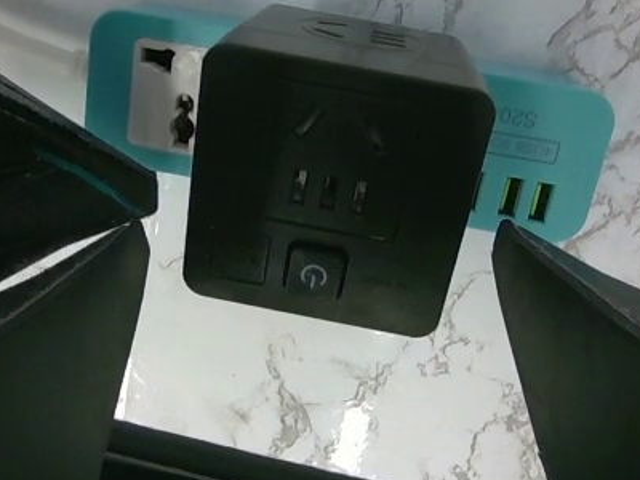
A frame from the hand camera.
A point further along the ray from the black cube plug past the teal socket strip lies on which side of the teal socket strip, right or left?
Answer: right
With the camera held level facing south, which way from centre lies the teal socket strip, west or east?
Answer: west
